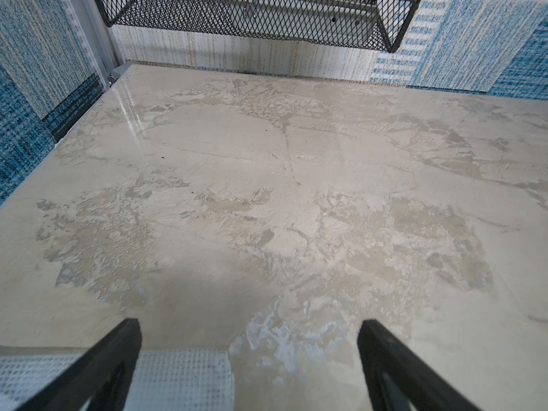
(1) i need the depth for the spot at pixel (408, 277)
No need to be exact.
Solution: Approx. 7 inches.
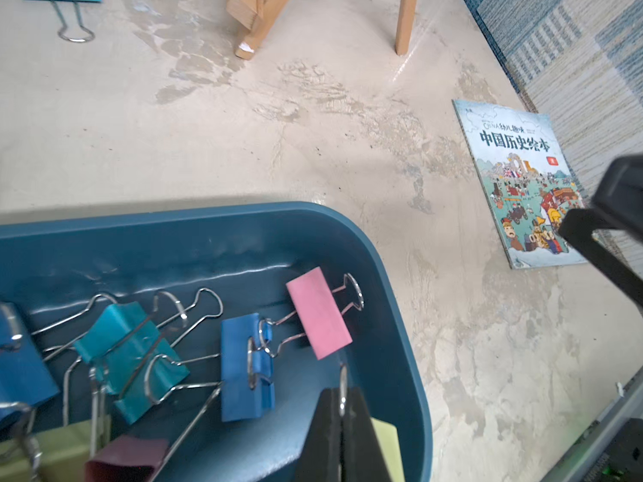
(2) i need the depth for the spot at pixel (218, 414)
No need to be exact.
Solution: Approx. 7 inches.
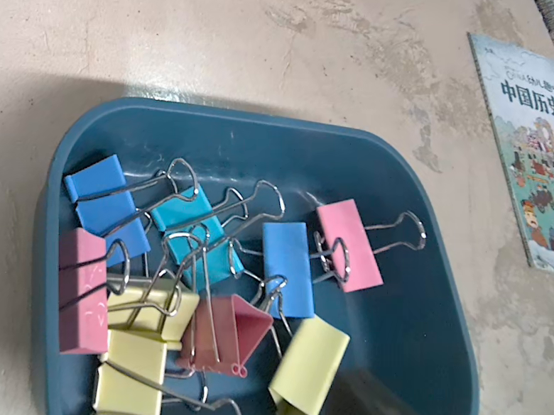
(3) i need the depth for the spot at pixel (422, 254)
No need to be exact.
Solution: Approx. 13 inches.
